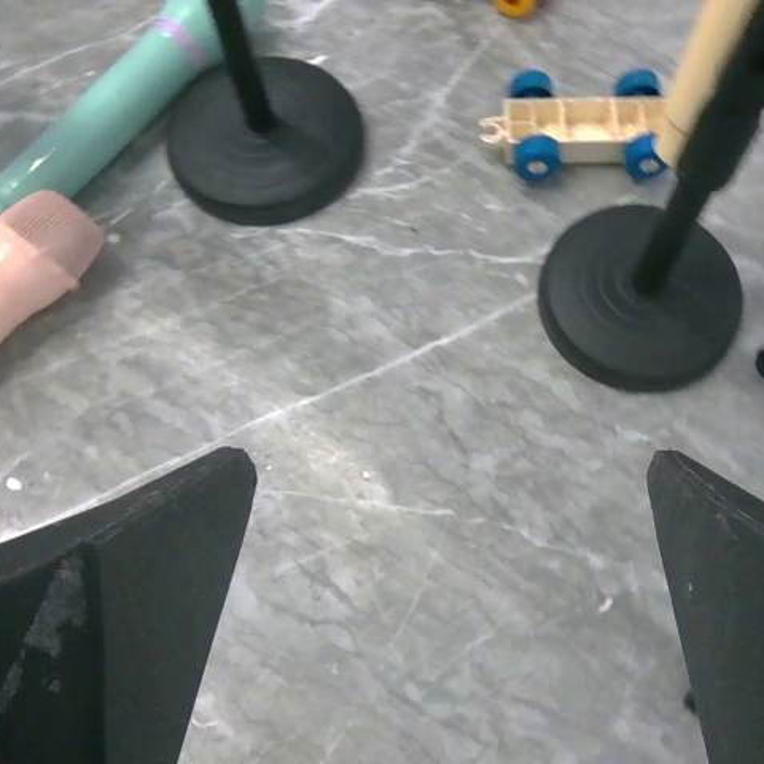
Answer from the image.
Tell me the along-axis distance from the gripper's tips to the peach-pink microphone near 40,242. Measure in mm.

186 millimetres

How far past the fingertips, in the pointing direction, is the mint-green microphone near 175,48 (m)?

0.321 metres

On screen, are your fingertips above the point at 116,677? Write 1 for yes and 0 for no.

1

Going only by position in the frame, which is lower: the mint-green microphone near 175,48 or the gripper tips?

the gripper tips

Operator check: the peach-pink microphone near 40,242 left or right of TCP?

left

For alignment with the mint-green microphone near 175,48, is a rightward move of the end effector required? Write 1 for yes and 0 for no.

0

